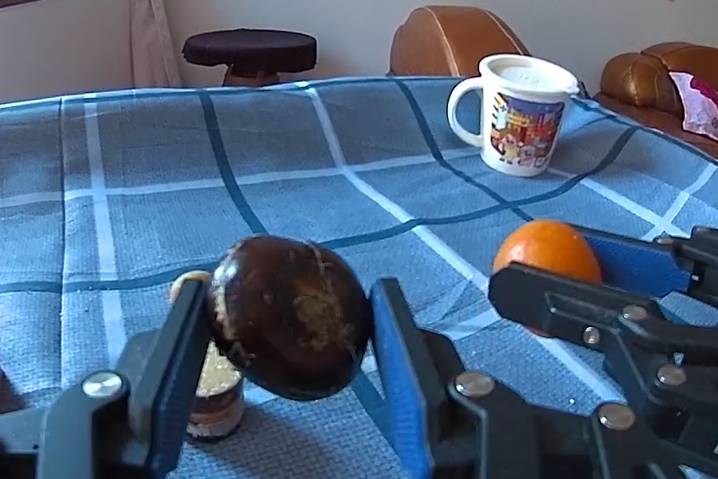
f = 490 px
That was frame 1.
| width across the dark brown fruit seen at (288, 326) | 39 mm |
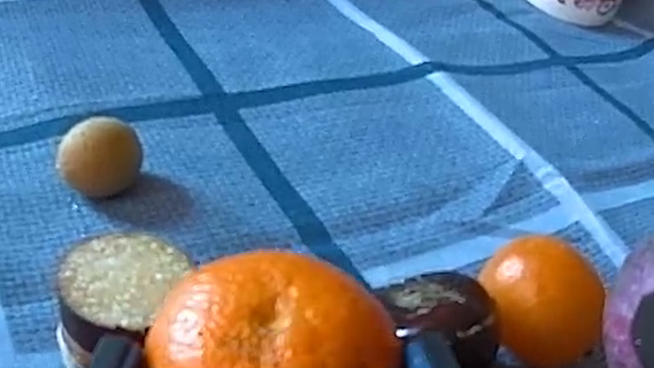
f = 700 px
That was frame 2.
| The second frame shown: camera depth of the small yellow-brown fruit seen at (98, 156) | 217 mm |
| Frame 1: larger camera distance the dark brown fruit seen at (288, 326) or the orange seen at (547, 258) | the orange |
